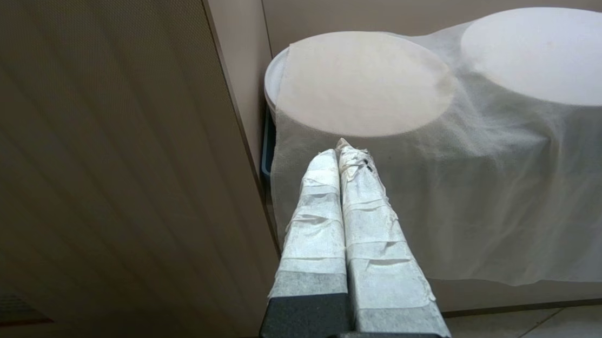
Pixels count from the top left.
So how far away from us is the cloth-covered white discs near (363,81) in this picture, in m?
0.414 m or so.
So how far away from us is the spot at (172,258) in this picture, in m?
0.537 m or so.
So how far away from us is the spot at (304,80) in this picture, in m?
0.416 m or so.
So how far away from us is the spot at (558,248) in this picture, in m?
0.471 m or so.
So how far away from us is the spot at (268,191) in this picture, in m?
0.459 m or so.
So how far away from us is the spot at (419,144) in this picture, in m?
0.355 m or so.
